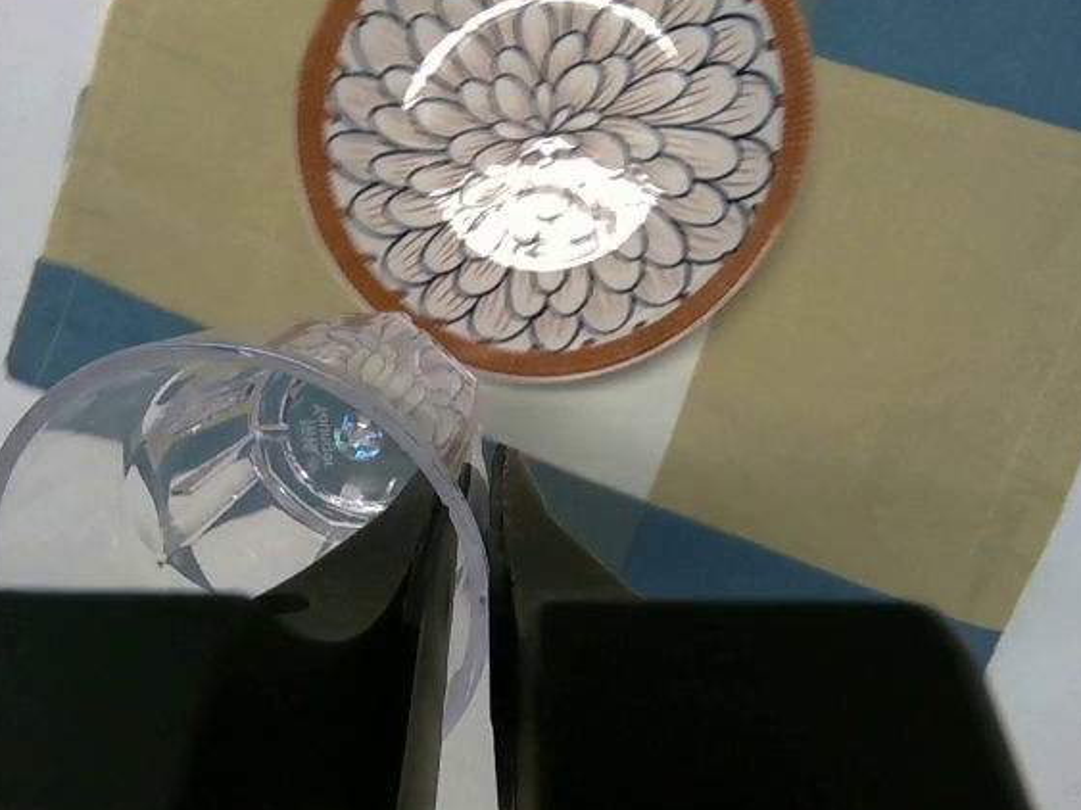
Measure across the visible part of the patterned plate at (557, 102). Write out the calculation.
Physical size: about 20.2 cm
Edges: (300, 144), (805, 144)
Size in the image = 805 - 300 = 505 px
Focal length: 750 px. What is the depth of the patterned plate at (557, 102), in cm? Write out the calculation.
Distance from the camera = focal length * physical size / size in the image = 750 * 20.2 / 505 = 30.0 cm
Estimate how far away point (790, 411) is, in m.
0.311
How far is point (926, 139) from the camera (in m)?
0.297
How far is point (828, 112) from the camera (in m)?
0.303
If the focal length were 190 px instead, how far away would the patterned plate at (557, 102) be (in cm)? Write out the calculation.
Distance from the camera = focal length * physical size / size in the image = 190 * 20.2 / 505 = 7.6 cm
